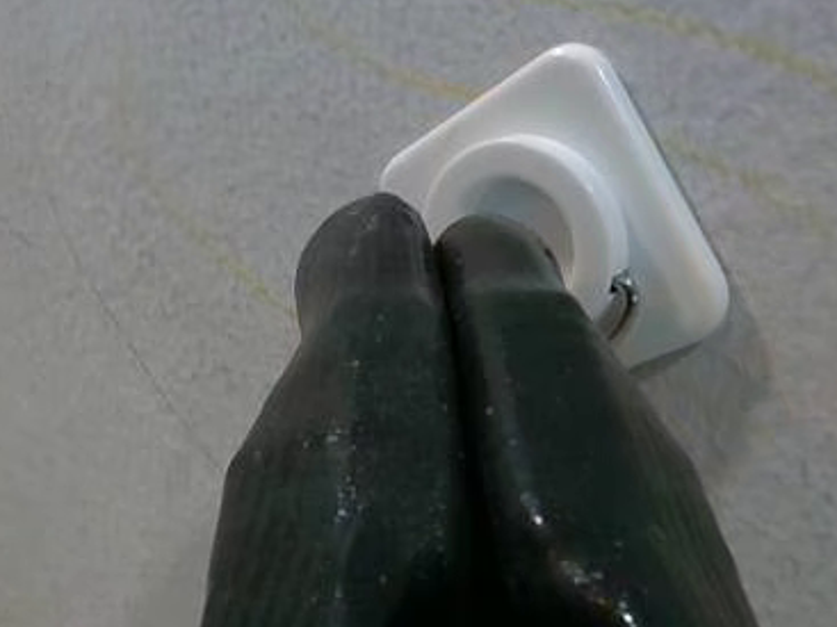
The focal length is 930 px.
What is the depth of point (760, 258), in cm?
12.0
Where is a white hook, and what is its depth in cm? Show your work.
Pixel: (557, 178)
Opposite edges: (477, 100), (657, 358)
Span in pixels = √((657 - 477)² + (358 - 100)²) = 315 px
Physical span ≈ 4.5 cm
Distance from the camera = focal length · physical span / span in pixels = 930 · 4.5 / 315 = 13.3 cm
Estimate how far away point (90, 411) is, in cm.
22.9
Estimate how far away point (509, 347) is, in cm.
7.1
